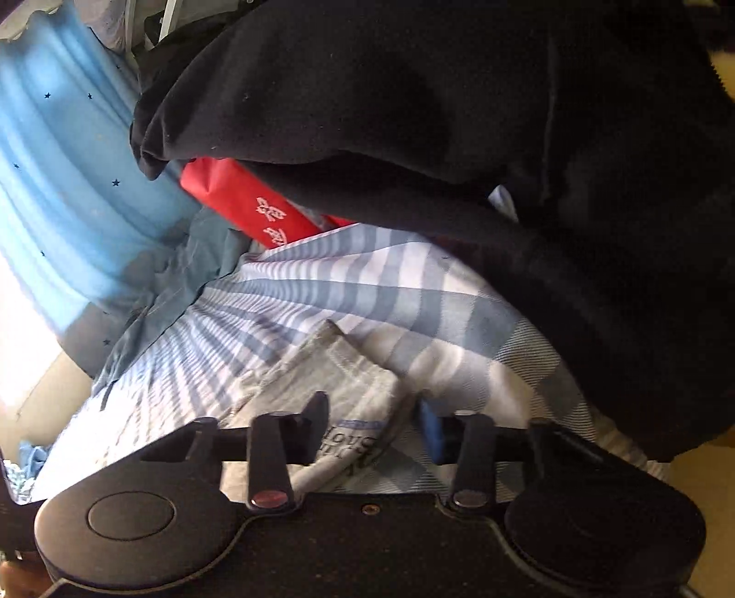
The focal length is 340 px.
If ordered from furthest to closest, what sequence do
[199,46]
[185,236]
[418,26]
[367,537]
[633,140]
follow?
1. [185,236]
2. [199,46]
3. [418,26]
4. [633,140]
5. [367,537]

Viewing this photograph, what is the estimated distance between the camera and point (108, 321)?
3.775 ft

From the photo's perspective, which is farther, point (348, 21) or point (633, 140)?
point (348, 21)

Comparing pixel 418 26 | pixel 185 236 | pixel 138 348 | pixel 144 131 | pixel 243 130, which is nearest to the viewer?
pixel 418 26

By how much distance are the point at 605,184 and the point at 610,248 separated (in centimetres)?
2.9

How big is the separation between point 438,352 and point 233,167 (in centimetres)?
35.4

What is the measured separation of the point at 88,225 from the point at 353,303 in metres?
1.446

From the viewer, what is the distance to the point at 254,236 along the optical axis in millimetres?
528

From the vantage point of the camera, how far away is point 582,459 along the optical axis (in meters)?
0.067

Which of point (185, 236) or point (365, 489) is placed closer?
point (365, 489)

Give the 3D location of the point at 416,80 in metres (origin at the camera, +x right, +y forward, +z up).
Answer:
(0.022, 0.135, 0.113)

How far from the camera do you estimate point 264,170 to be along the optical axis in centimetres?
23.9

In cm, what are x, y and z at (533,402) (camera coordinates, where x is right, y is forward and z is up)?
(7.1, 13.5, -3.7)

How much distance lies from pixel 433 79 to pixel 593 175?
3.34 inches

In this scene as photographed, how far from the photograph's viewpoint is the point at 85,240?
1034 mm

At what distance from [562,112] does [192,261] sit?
1207 mm

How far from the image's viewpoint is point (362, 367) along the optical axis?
198mm

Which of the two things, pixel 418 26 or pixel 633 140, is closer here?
pixel 633 140

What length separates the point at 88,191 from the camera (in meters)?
1.008

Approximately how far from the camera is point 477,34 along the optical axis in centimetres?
10.9

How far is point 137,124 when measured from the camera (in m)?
0.323

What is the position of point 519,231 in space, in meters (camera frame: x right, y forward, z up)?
(0.075, 0.159, 0.044)

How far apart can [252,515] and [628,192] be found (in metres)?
0.170
